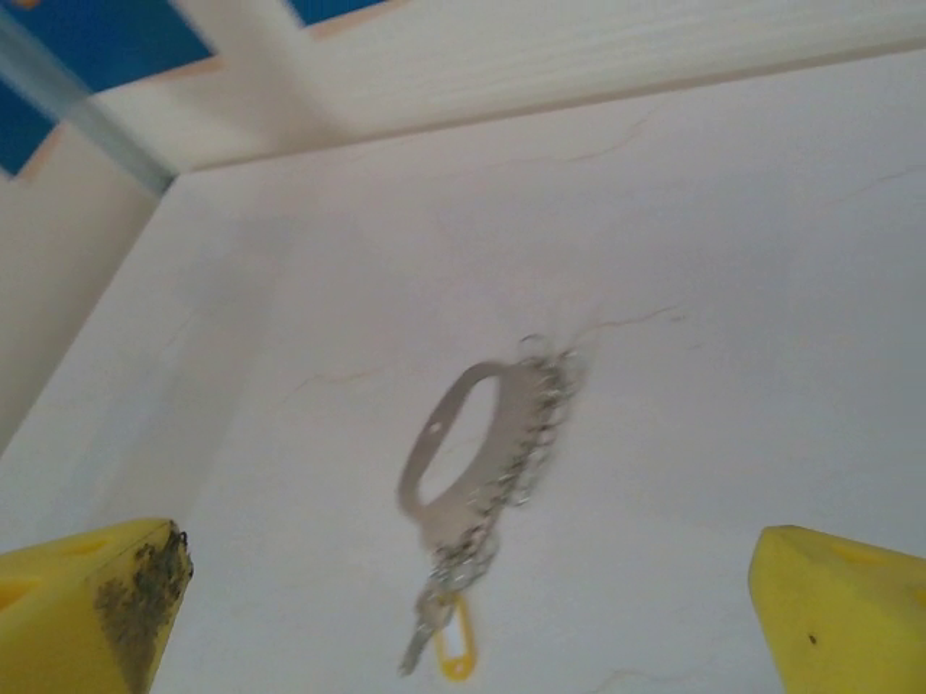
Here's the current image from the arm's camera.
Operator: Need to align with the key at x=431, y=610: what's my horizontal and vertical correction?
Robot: 2.0cm left; 22.5cm down
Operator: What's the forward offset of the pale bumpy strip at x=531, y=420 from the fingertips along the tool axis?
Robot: 24.9cm
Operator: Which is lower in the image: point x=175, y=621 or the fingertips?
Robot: point x=175, y=621
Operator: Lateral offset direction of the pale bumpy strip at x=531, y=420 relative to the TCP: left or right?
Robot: right
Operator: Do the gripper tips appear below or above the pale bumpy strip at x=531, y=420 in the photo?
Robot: below
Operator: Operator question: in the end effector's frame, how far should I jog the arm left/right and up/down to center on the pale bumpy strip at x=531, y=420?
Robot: 4.4cm right; 14.2cm down
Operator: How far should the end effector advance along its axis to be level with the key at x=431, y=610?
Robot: 16.5cm
